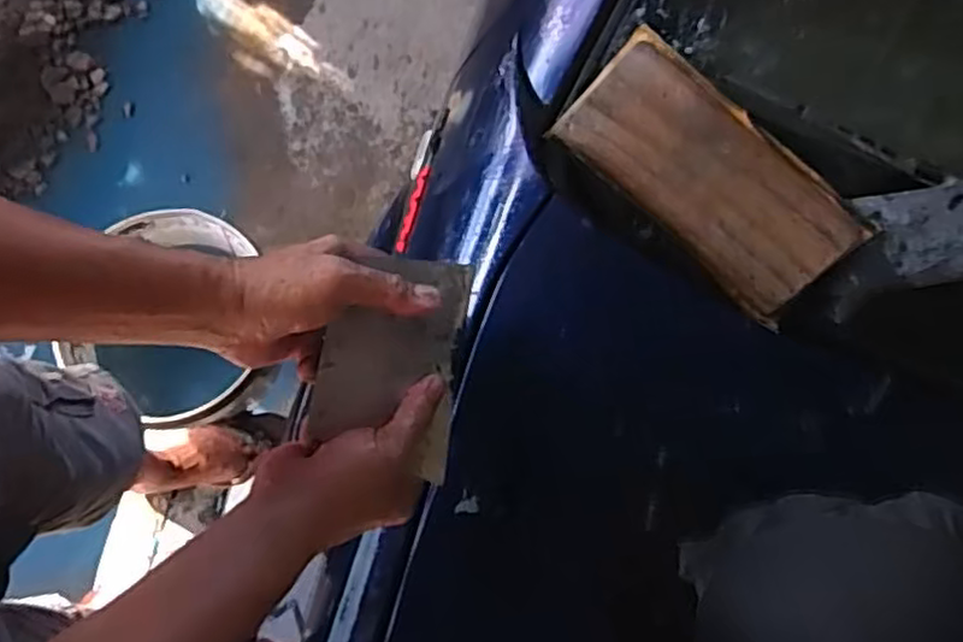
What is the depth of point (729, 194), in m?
0.583
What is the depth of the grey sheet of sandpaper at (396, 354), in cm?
48.7
